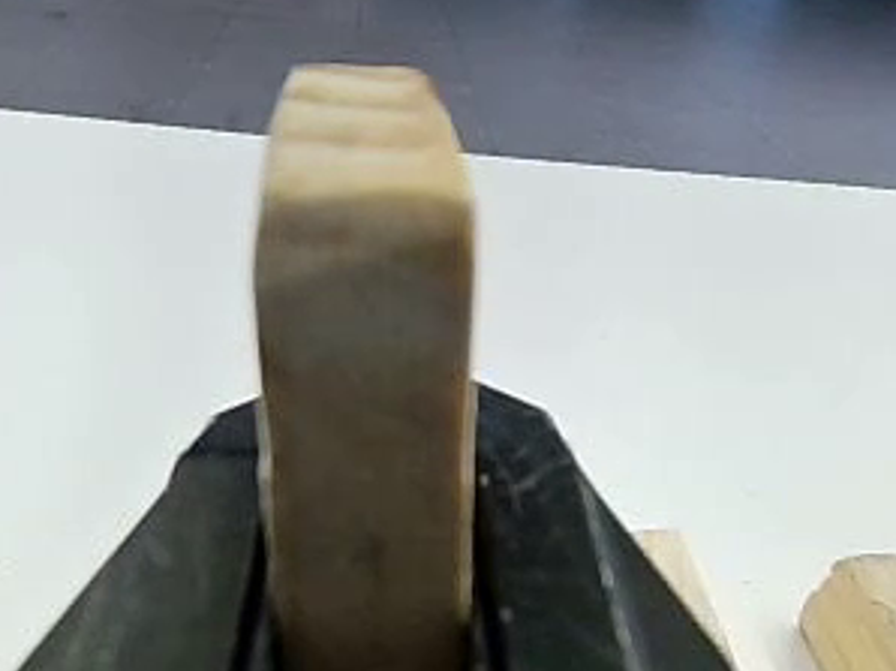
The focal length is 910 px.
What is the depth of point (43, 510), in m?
0.25
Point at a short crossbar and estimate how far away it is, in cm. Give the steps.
Pixel: (365, 317)
Edge pixels: (266, 550), (470, 550)
Apparent size = 470 - 266 = 204 px
Physical size ≈ 1.4 cm
Distance from the camera = focal length * physical size / apparent size = 910 * 1.4 / 204 = 6.2 cm
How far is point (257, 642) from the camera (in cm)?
6.1
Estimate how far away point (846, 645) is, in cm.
21.2
